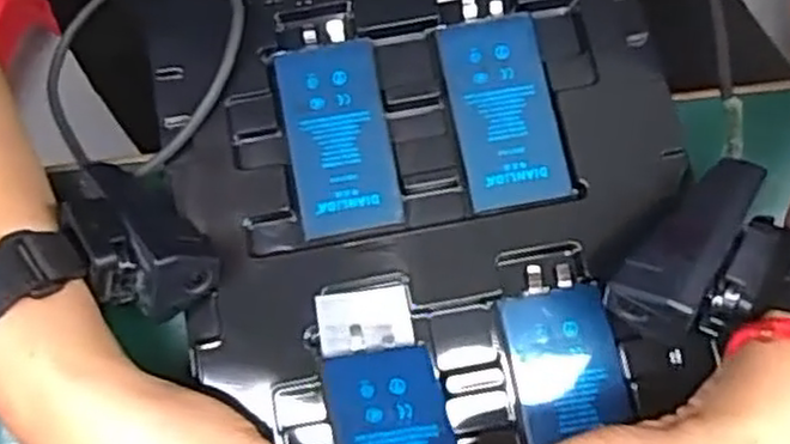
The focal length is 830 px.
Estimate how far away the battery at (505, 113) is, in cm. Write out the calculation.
Edges: (482, 19), (525, 206)
Real span: about 8.4 cm
Span in pixels = sqrt((525 - 482)^2 + (206 - 19)^2) = 192 px
Distance = focal length * real span / span in pixels = 830 * 8.4 / 192 = 36.3 cm
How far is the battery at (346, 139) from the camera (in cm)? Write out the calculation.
Edges: (320, 45), (356, 235)
Real span: about 8.4 cm
Span in pixels = sqrt((356 - 320)^2 + (235 - 45)^2) = 193 px
Distance = focal length * real span / span in pixels = 830 * 8.4 / 193 = 36.1 cm
